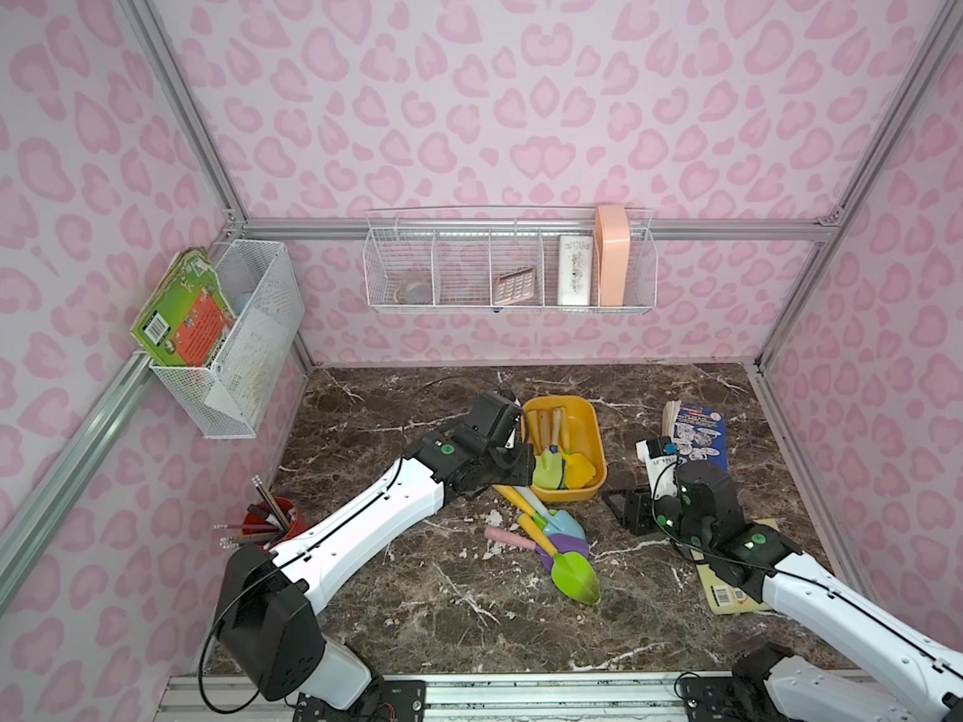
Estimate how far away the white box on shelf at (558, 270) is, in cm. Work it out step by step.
Edge pixels: (558, 306), (559, 235)
Real span: about 13.7 cm
Span in pixels = sqrt((559 - 558)^2 + (306 - 235)^2) = 71 px
Focal length: about 480 px
Depth = focal length * real span / span in pixels = 480 * 13.7 / 71 = 92.6 cm
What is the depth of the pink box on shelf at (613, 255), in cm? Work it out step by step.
Edge pixels: (611, 204), (615, 306)
Real span: about 18.5 cm
Span in pixels = sqrt((615 - 611)^2 + (306 - 204)^2) = 102 px
Depth = focal length * real span / span in pixels = 480 * 18.5 / 102 = 87.1 cm
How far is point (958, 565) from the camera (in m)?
0.753
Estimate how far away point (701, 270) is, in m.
1.076
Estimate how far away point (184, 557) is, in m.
0.823
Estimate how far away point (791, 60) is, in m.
0.777
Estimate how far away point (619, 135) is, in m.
0.863
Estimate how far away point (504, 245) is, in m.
0.993
